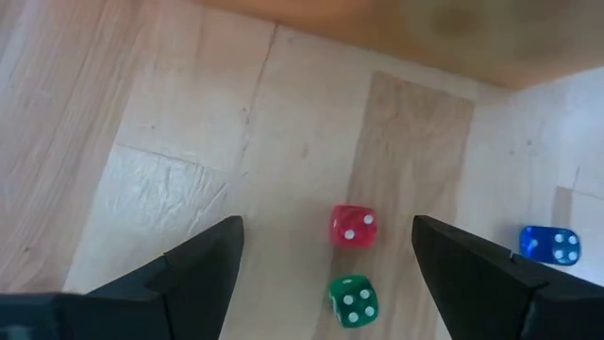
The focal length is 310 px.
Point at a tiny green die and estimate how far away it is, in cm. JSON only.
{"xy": [351, 292], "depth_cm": 10.2}
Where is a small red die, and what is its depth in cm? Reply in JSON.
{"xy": [353, 227], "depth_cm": 10.3}
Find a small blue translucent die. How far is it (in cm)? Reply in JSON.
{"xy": [550, 245], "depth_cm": 11.4}
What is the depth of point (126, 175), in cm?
10.8
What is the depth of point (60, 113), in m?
0.107
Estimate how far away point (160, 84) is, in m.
0.113
